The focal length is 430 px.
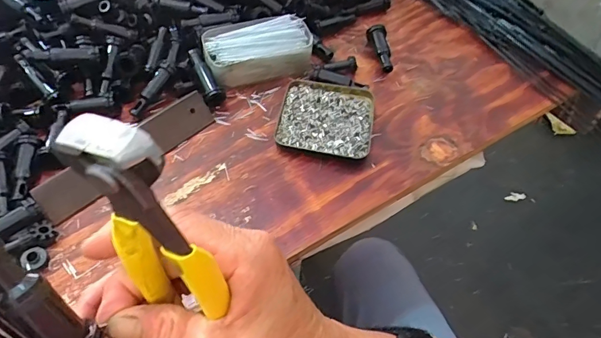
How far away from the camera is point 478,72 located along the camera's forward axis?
0.50 m

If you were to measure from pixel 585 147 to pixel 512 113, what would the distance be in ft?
2.37

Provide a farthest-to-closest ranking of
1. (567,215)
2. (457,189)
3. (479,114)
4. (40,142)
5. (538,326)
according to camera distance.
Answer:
(457,189) → (567,215) → (538,326) → (479,114) → (40,142)

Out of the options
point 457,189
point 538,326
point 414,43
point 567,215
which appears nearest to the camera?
point 414,43

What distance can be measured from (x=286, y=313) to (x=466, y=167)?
0.34 metres

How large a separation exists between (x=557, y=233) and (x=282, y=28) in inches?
41.11

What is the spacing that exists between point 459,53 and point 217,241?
0.42m

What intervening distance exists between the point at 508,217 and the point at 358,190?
3.246 ft

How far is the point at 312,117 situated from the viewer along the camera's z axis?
44.7 centimetres

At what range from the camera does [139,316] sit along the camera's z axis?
0.20 meters

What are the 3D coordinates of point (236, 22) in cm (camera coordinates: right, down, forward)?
(-7.4, -16.8, 49.2)

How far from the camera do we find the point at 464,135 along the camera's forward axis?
1.470ft

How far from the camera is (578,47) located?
481 mm

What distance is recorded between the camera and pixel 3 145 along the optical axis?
1.281 feet

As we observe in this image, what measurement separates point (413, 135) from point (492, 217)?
95.0cm

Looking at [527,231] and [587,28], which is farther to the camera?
[527,231]

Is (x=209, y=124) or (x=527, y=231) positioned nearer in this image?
(x=209, y=124)

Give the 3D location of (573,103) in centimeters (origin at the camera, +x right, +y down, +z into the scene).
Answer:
(29.5, -7.1, 46.6)

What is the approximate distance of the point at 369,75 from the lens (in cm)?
49.4

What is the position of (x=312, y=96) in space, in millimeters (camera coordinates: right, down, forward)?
(13, -78, 462)

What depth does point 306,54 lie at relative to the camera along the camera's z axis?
1.573ft

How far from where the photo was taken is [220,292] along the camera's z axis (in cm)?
18.4

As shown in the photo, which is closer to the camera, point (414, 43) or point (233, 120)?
point (233, 120)
